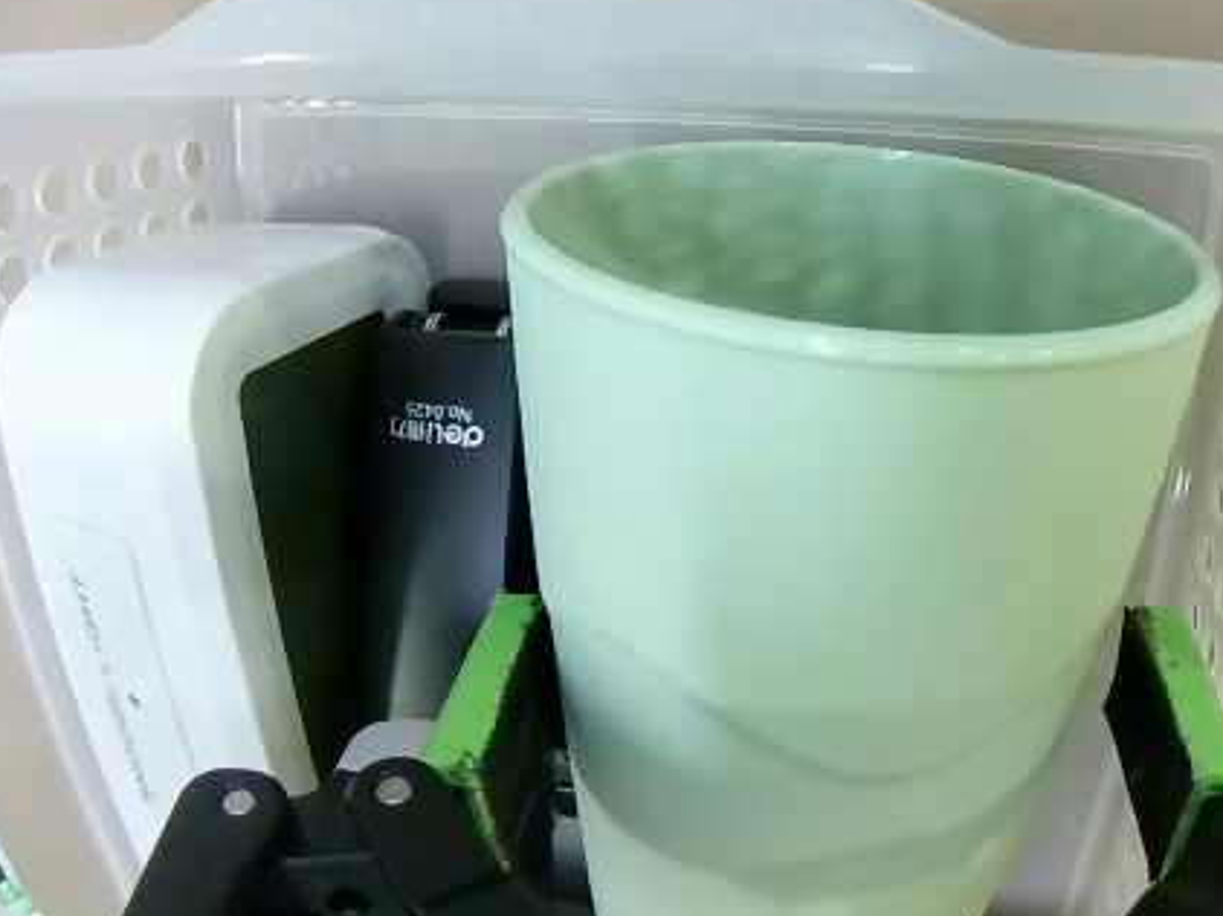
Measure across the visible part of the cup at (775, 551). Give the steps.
Physical size ≈ 6.3 cm
Edge pixels: (539, 563), (1141, 533)
Size in pixels = sqrt((1141 - 539)^2 + (563 - 533)^2) = 603 px
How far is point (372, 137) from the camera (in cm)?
18.4
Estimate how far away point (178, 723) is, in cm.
14.0
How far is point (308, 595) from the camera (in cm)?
15.0
